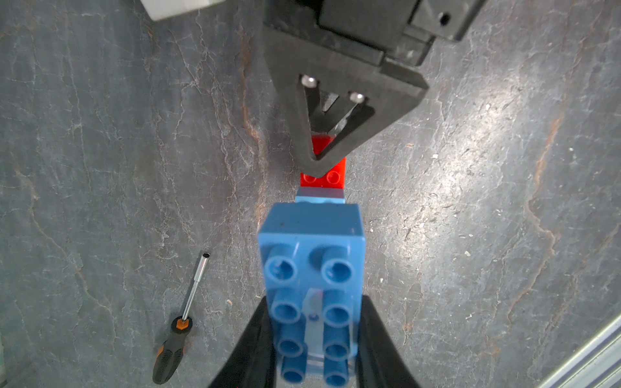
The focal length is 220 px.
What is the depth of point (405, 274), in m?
0.232
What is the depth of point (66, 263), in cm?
28.4
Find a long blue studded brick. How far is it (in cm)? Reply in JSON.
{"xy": [311, 236], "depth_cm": 6.3}
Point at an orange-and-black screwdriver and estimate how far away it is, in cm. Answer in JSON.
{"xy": [171, 350], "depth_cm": 27.2}
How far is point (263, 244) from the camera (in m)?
0.066
